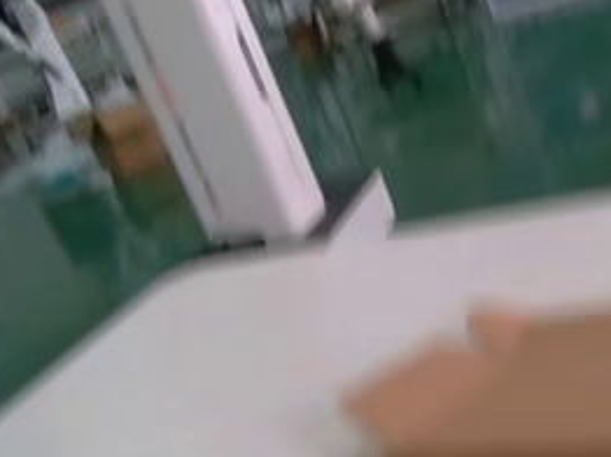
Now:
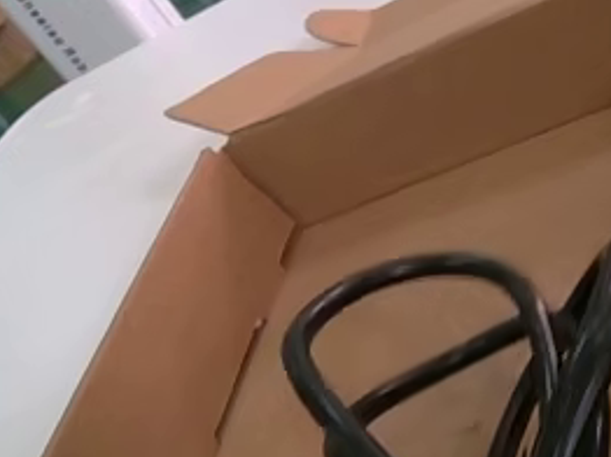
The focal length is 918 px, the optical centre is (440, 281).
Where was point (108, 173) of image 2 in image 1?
[245, 390]
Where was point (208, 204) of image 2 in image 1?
out of view
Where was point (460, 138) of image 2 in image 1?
out of view
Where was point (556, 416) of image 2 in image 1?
out of view
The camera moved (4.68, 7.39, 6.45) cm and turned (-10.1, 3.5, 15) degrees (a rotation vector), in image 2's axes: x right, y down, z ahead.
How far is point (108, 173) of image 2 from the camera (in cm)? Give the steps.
Same point in image 1: (245, 390)
Lens distortion: small
Corrected for the turn = (245, 390) rotated by (10.1, -3.5, -15) degrees = (202, 284)
Disparity in y = 284 - 173 = 111 px
Pixels from centre = 284 - 281 = 3 px
Depth = (focal length * move down - pixels from centre * move ahead) / disparity = (918 * 7.39 - 3 * 6.45) / 111 = (6784.02 - 19.35) / 111 = 6764.67 / 111 = 60.9 cm
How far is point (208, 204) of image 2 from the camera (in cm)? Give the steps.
Same point in image 1: out of view, so can't triangulate
Depth by eye: about 35.5 cm
